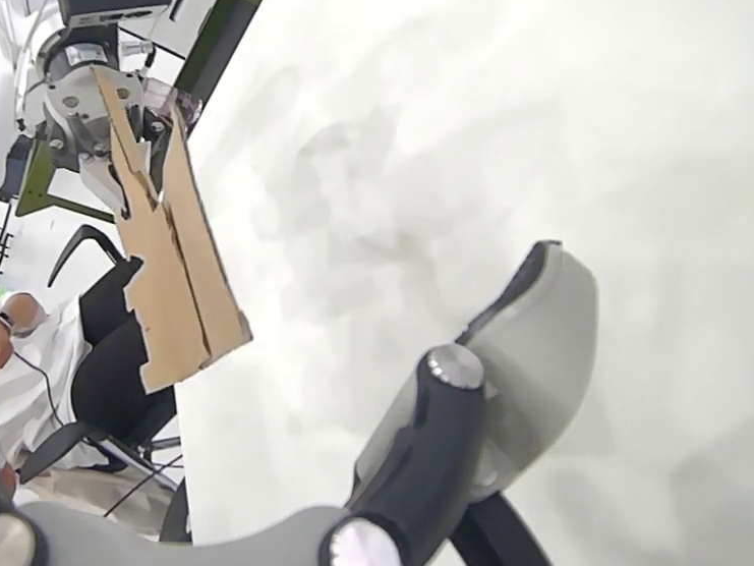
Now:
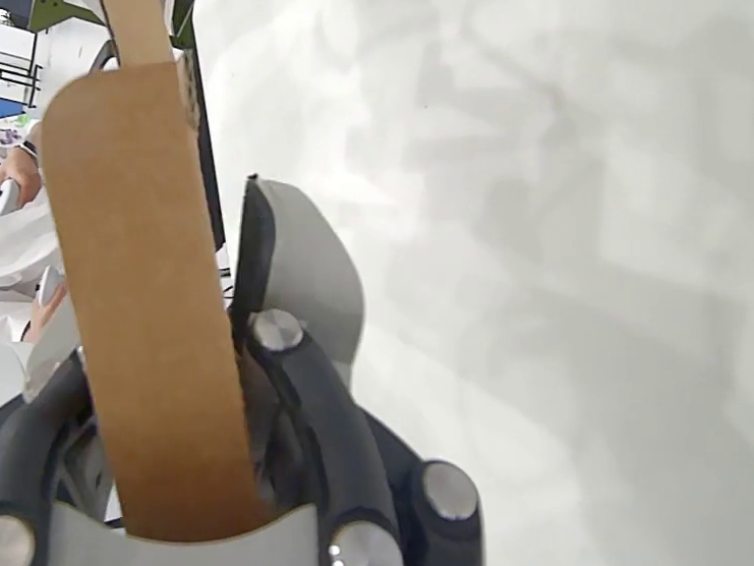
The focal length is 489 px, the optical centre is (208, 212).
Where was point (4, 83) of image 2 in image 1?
out of view
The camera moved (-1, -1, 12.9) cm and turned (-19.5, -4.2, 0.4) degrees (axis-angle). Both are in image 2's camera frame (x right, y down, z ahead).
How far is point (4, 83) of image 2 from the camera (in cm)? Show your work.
Same point in image 1: out of view, so can't triangulate
Depth: about 507.4 cm
